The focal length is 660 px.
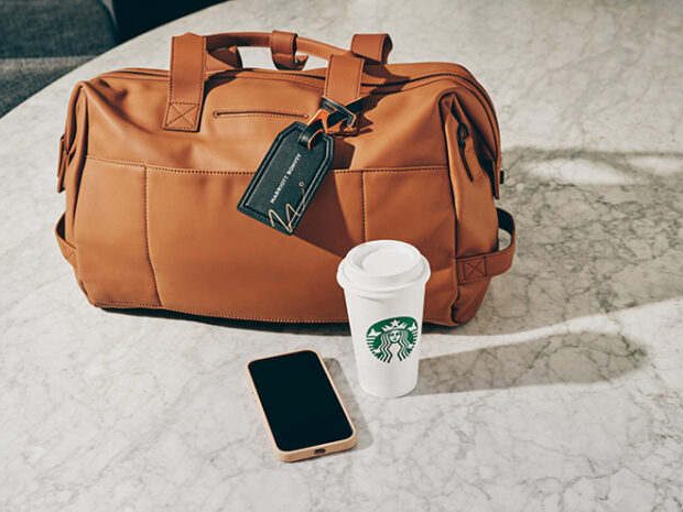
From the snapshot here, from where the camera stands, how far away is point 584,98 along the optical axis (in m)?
1.51

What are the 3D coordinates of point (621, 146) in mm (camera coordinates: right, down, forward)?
(584, -227, 1376)

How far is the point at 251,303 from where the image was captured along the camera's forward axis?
0.98m

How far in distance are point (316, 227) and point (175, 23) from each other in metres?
1.21

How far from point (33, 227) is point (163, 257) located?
49cm

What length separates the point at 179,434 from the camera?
33.4 inches

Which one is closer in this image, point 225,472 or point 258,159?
point 225,472

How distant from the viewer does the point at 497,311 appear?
1.03 metres

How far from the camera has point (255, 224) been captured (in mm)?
929

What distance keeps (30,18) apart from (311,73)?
1.52 meters

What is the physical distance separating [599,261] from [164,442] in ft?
2.47

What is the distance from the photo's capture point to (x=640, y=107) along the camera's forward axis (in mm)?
1473

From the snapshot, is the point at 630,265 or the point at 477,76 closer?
the point at 630,265

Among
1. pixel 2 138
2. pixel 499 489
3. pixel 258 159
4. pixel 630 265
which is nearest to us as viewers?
pixel 499 489

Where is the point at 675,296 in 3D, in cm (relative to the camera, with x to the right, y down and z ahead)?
(52, 6, 103)

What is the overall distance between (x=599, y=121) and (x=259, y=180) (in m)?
0.89

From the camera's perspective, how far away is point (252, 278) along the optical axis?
3.14 ft

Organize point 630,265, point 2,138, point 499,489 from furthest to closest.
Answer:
point 2,138 → point 630,265 → point 499,489

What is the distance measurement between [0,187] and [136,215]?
63 centimetres

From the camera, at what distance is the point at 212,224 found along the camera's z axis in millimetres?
940

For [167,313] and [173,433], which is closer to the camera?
[173,433]

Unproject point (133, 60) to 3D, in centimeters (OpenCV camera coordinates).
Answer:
(-54, -51, 170)

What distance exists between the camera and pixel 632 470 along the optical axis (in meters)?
0.76
